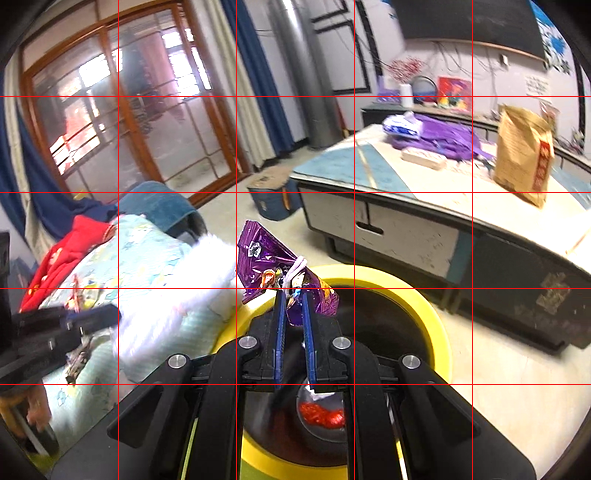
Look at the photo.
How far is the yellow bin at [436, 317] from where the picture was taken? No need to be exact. Roughly 0.20m from the viewpoint.
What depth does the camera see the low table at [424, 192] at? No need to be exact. Maybe 0.52m.
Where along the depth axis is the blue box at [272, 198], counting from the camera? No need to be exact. It's roughly 1.29m from the lens.
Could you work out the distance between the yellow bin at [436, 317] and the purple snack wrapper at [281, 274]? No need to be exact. It comes to 0.19m.
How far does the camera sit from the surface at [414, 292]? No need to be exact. That's 0.23m.
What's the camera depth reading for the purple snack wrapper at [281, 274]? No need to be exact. Somewhere near 0.13m.
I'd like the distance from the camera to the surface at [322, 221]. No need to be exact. Around 0.88m.
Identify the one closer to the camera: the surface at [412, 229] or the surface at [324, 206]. The surface at [412, 229] is in front.
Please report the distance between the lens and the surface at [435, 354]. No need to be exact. 0.18m or so.
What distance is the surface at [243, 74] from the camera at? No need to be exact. Its depth is about 1.52m.
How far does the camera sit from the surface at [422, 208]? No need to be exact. The surface at [422, 208] sits about 0.50m away.
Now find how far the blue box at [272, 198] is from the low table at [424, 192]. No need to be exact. ~0.91m
